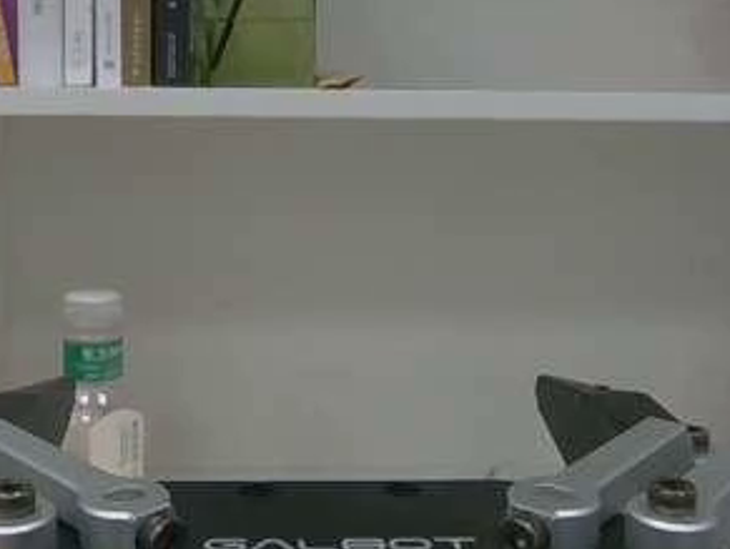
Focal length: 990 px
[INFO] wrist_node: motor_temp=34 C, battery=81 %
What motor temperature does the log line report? The log line reports a motor temperature of 34 C.
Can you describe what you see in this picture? A white shelf holds a row of books above, with a clear bottle with a white cap standing in the space below, behind the open jaws of a gripper.
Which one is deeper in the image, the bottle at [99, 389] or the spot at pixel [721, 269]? spot at pixel [721, 269]
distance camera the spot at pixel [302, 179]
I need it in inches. 35
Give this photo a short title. Gripper facing a shelf
